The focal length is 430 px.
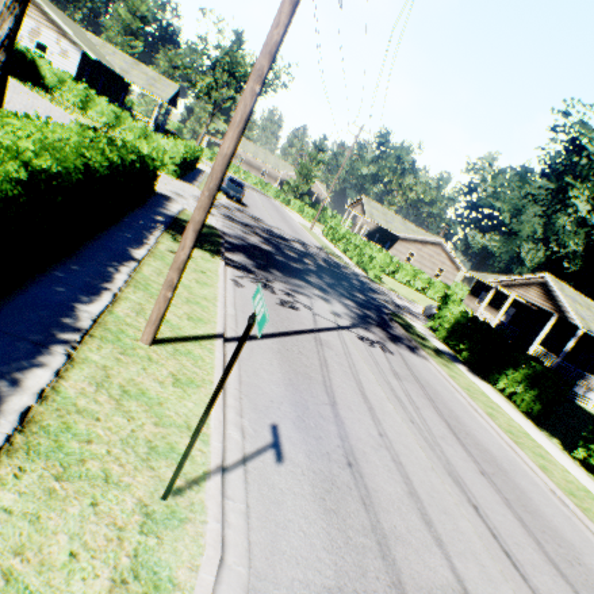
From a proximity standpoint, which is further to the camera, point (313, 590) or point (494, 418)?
point (494, 418)

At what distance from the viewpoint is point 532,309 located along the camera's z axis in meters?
38.0

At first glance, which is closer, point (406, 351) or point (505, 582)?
point (505, 582)

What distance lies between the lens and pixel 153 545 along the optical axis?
3615 mm

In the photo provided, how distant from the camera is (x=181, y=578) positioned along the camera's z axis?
3437 millimetres

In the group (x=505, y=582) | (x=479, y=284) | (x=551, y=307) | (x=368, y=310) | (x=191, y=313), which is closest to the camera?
(x=505, y=582)

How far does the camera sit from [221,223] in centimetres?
2277

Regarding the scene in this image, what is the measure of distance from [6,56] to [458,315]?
2024 centimetres

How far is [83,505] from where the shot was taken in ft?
12.1

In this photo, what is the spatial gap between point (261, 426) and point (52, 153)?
4.98 m

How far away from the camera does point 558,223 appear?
246ft

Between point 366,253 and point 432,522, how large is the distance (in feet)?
110

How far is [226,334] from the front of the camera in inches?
367

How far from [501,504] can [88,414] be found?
7.54 meters

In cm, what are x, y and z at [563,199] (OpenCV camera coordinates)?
(760, -272, 1235)

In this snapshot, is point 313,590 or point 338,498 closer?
point 313,590

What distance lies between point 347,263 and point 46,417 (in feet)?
108

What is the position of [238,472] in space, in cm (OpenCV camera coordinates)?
(-73, 221, 524)

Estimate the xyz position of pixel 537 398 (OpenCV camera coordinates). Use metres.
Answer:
(9.35, 3.96, 15.95)

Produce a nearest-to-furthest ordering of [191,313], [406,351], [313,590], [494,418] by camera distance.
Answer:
[313,590]
[191,313]
[494,418]
[406,351]

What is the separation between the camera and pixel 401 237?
56.6m

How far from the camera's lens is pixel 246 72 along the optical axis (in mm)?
56806

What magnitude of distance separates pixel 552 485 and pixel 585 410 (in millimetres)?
21348
